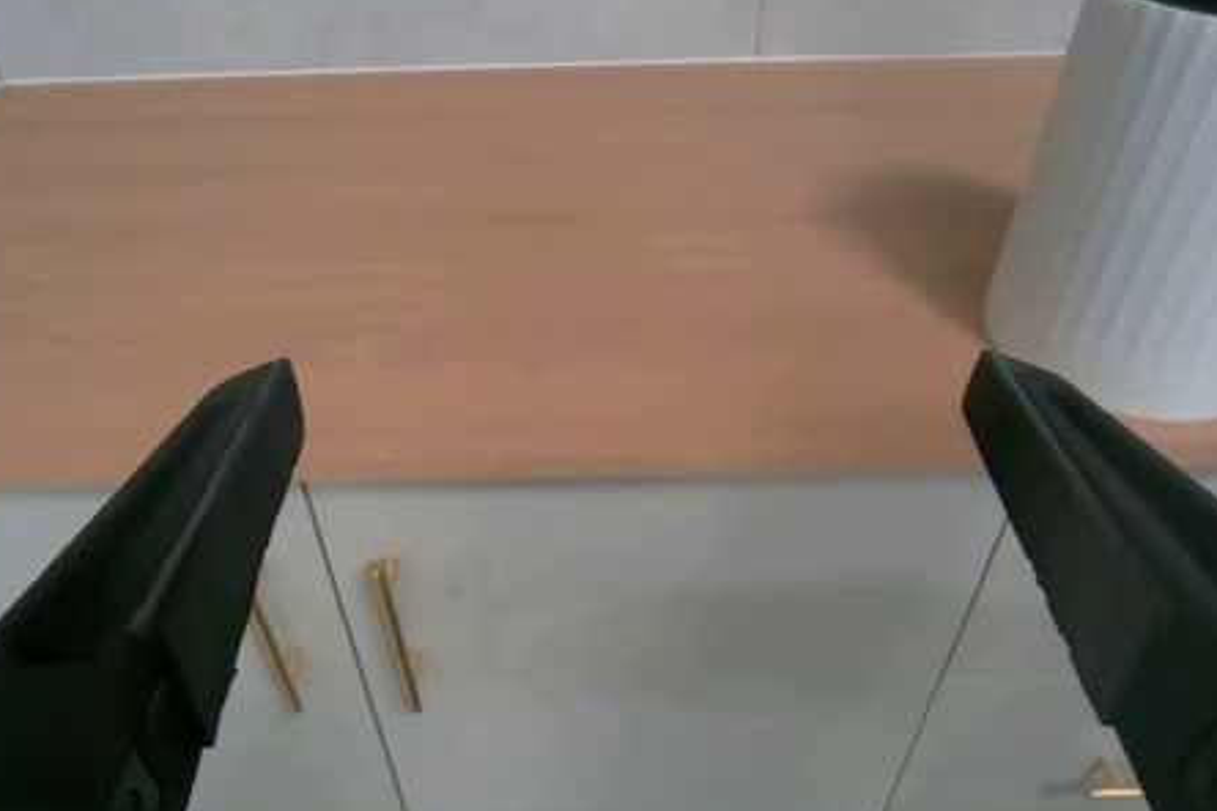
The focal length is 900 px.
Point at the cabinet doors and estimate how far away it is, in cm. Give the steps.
Pixel: (631, 691)
Opposite edges: (361, 683), (937, 680)
Apparent size = sqrt((937 - 361)^2 + (683 - 680)^2) = 576 px
Physical size ≈ 41.2 cm
Distance = focal length * physical size / apparent size = 900 * 41.2 / 576 = 64.4 cm
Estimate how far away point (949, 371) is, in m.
0.506
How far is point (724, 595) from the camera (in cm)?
55.9
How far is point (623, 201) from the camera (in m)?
0.682
